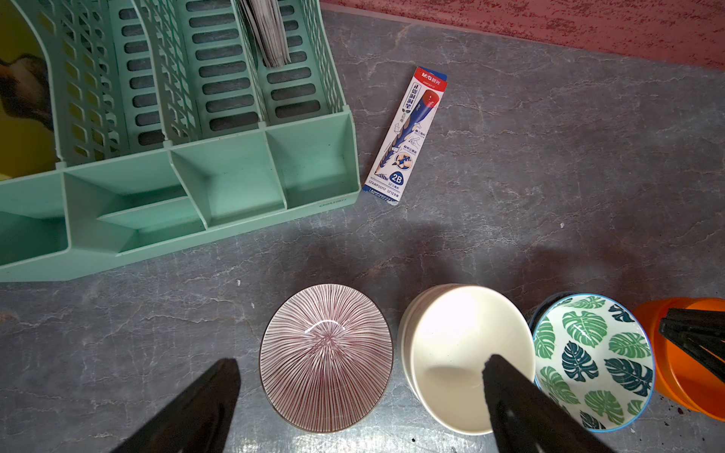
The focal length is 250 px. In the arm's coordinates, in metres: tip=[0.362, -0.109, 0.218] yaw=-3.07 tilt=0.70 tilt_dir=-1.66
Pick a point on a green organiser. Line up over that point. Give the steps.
Green organiser: at (207, 147)
Going straight down, the gripper lands at: (338, 315)
Error right in the picture ≈ -0.120 m
Error up in the picture ≈ 0.141 m
Picture right, in the arm's axes = (cos(yaw), sin(yaw)) = (cos(-3.07), sin(-3.07)) = (-0.997, -0.072)
Picture up, in the arm's axes = (-sin(yaw), cos(yaw)) = (0.072, -0.997)
Move = error right × picture right + error up × picture up = -0.120 × (-0.997, -0.072) + 0.141 × (0.072, -0.997) = (0.130, -0.132) m
Target = tip + move = (0.362, -0.109) + (0.130, -0.132) = (0.492, -0.241) m
Distance to move = √(0.130² + (-0.132)²) = 0.185 m
Lined up to begin with (within 0.02 m)? 0.185 ≥ 0.02, so no
